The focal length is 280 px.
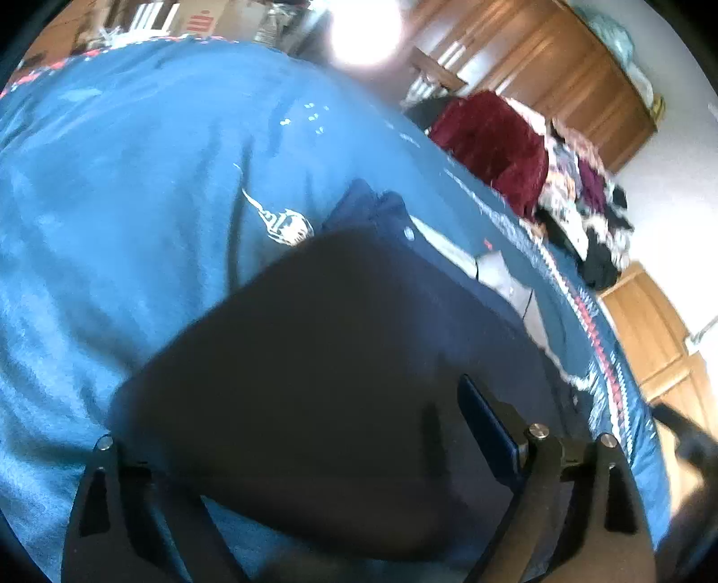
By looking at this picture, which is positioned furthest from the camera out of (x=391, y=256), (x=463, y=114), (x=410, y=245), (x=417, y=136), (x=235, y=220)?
(x=463, y=114)

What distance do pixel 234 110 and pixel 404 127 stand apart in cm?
64.9

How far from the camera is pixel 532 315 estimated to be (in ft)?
1.138

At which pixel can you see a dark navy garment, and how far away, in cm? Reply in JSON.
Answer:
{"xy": [359, 314], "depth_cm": 14.1}

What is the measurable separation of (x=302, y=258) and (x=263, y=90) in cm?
27.9

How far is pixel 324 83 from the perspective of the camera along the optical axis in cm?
47.2

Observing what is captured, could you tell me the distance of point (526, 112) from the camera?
1262 mm

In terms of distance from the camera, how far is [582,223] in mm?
1210

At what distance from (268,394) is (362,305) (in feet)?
0.238

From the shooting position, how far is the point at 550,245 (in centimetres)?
118.2

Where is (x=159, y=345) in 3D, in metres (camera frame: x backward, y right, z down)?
(-0.083, -0.074, 0.017)

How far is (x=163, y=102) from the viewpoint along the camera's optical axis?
0.439 ft

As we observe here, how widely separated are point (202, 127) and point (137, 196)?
9.4cm

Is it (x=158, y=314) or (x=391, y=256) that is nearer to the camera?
(x=158, y=314)

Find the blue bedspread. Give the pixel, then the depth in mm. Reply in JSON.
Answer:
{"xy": [135, 180], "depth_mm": 101}

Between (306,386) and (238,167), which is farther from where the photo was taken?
(238,167)

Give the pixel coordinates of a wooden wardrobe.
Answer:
(560, 58)

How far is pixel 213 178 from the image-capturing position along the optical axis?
0.141 metres

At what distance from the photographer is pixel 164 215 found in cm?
10.8

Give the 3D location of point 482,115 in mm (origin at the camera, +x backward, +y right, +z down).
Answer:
(-1080, 647, -952)
